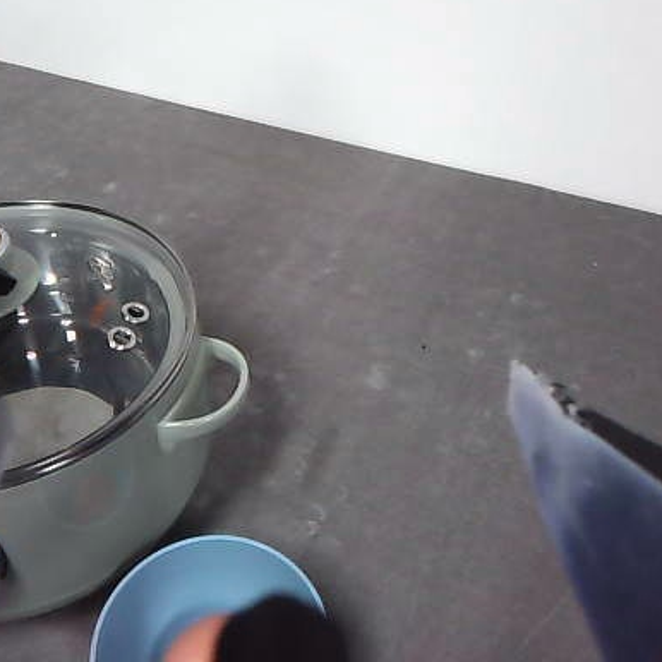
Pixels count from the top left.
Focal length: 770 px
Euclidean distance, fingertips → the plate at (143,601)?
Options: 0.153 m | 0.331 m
0.331 m
